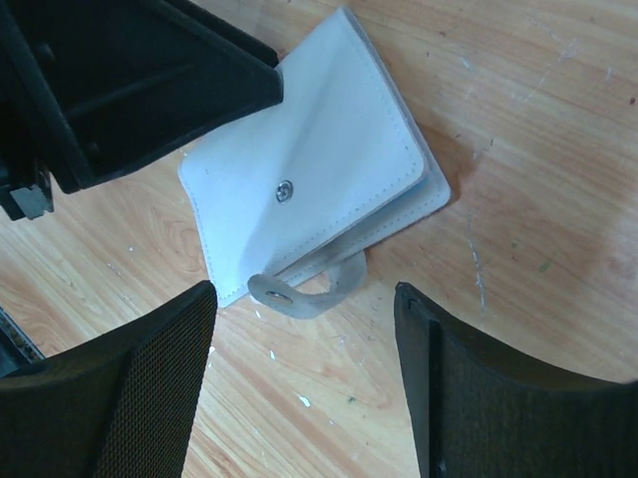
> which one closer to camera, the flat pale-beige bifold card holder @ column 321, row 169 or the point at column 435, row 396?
point at column 435, row 396
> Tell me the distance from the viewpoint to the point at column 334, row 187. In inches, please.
6
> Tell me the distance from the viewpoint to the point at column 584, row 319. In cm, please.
14
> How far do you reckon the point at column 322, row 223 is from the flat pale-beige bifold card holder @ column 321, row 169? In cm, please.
2
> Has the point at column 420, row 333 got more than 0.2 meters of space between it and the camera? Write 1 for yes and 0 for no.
0
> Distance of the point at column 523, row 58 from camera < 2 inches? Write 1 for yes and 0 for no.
0
